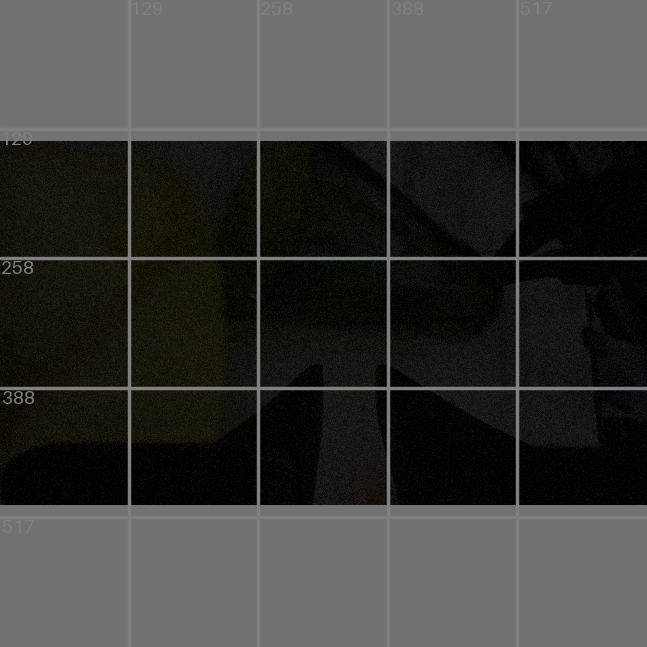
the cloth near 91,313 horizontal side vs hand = left
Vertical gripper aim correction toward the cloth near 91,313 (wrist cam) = up
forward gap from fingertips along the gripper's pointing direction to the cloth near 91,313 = 0.6 cm
